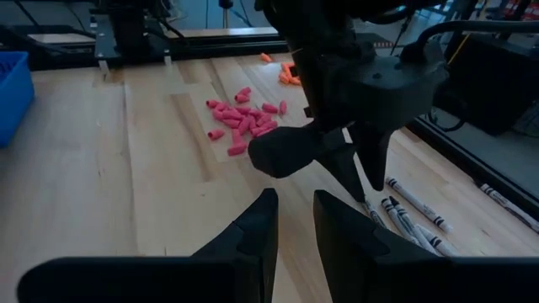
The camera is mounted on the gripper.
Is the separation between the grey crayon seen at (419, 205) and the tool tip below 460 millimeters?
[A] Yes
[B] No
[A] Yes

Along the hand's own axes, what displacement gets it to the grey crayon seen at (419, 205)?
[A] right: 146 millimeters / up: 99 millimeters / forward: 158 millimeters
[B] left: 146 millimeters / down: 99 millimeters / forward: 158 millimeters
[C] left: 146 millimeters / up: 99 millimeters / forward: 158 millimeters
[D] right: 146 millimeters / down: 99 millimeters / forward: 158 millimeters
[D] right: 146 millimeters / down: 99 millimeters / forward: 158 millimeters

